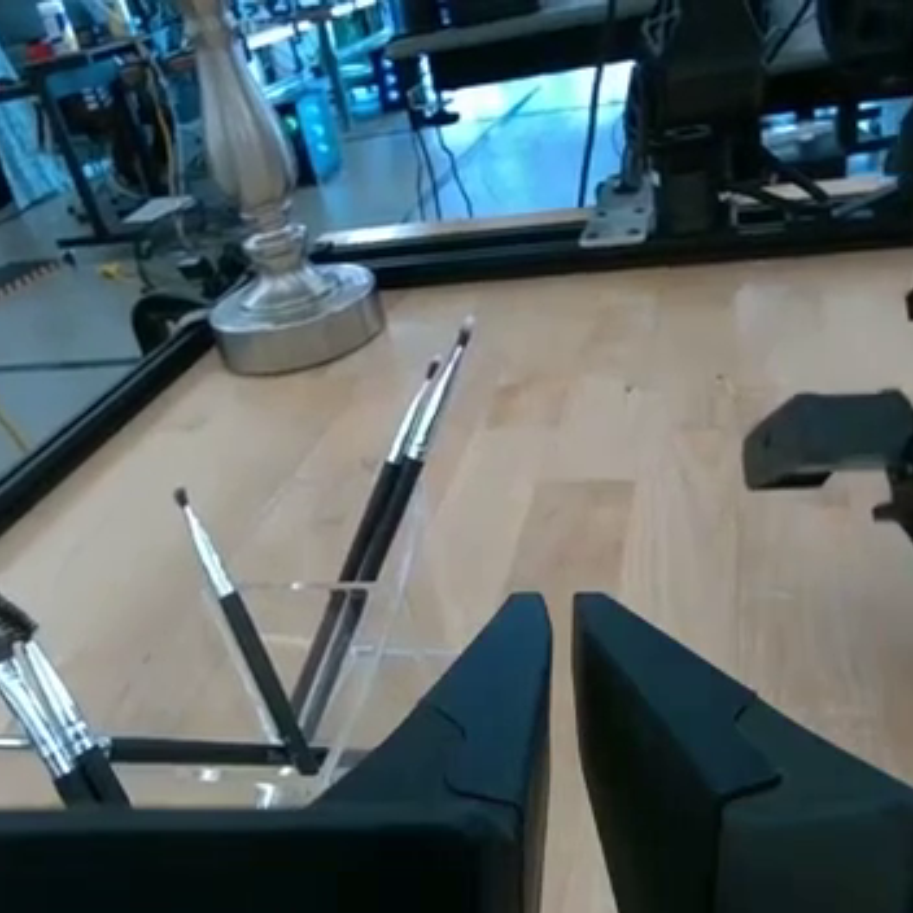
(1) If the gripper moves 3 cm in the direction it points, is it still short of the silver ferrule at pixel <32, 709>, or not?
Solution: yes
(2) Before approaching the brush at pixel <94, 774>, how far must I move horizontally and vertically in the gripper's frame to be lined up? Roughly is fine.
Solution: left 10 cm, down 8 cm
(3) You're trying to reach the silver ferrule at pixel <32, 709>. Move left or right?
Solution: left
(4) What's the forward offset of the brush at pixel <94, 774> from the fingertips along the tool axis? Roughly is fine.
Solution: approximately 6 cm
